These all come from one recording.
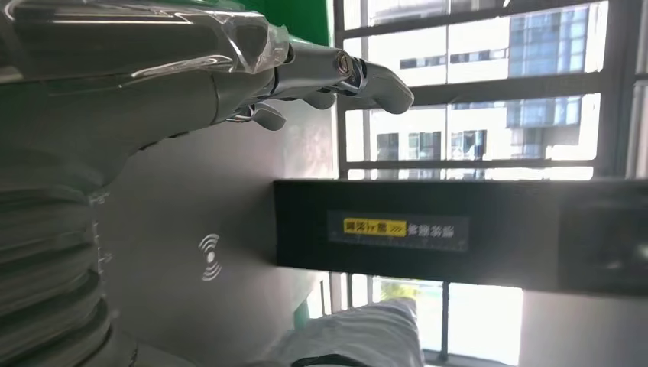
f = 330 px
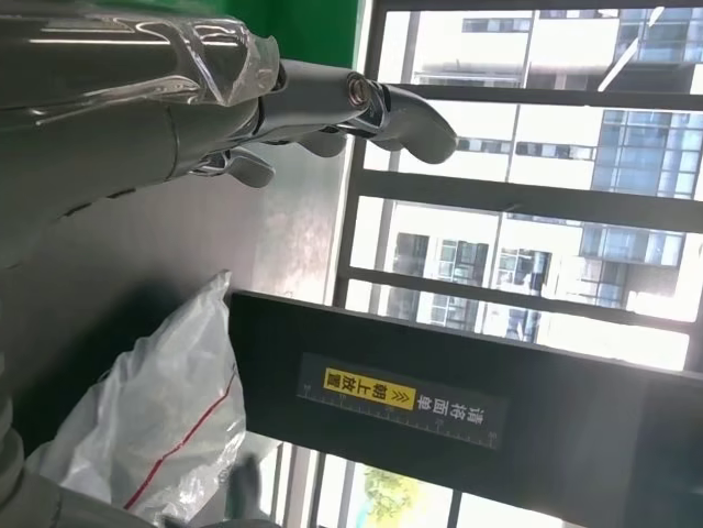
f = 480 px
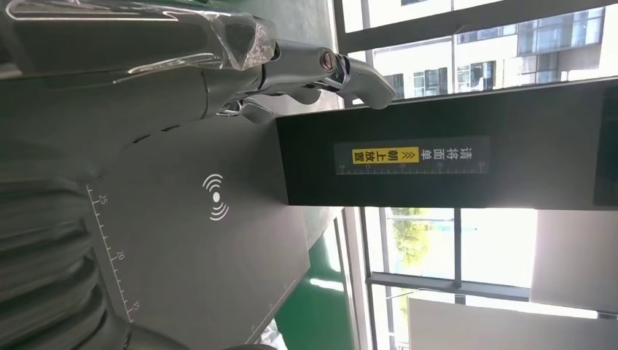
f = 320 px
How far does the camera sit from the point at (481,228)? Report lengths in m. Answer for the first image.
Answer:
0.390 m
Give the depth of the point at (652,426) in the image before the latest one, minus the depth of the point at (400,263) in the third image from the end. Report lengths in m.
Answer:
-0.064 m
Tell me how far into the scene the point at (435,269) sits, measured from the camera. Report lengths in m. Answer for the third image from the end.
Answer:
0.410 m
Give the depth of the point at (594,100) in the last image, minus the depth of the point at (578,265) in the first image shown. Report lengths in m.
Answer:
-0.063 m
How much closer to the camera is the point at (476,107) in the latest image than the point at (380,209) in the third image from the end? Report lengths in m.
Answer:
0.091 m
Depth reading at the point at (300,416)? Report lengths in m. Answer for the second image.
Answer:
0.437 m
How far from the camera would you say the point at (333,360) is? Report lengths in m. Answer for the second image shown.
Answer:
0.428 m
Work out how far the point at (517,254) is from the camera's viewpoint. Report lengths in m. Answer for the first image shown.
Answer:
0.380 m
